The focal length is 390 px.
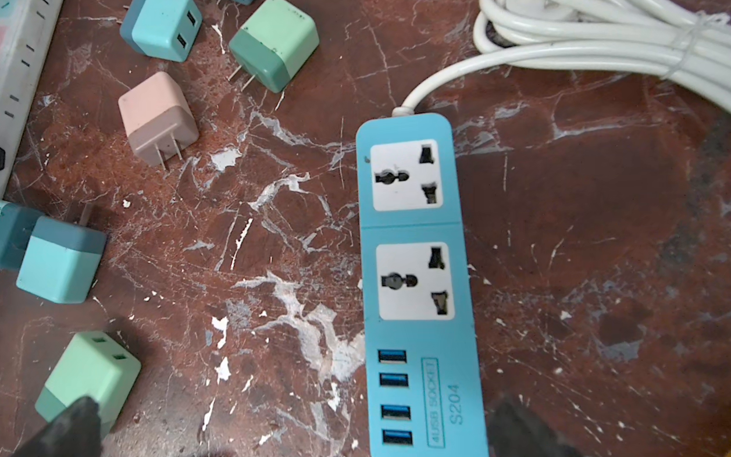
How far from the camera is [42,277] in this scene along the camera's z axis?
0.711 feet

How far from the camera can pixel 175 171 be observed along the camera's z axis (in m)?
0.253

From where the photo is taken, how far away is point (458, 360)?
19.2 centimetres

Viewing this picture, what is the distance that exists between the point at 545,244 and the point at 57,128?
346mm

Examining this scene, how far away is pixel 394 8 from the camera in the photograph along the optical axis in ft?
0.856

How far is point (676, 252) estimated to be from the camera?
0.225m

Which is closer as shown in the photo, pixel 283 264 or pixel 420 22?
pixel 283 264

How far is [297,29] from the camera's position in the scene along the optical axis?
235mm

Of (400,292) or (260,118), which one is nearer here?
(400,292)

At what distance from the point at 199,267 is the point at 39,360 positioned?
128mm

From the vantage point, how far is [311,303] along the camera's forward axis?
9.09 inches

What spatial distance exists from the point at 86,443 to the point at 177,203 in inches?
7.43

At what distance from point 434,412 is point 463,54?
189 mm

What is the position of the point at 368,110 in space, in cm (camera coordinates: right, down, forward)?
(0.0, -7.0, 25.0)

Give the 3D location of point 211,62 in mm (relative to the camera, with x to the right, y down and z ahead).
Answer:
(-114, -115, 266)

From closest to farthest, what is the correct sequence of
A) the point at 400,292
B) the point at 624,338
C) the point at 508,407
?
the point at 508,407 → the point at 400,292 → the point at 624,338

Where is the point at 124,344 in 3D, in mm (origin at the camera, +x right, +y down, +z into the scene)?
(-155, 70, 234)

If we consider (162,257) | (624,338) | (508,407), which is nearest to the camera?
(508,407)

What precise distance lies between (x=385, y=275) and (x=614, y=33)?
15.9cm

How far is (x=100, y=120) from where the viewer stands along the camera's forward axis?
0.266 meters

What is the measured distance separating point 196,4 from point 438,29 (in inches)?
7.21

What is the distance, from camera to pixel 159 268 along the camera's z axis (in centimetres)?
24.1
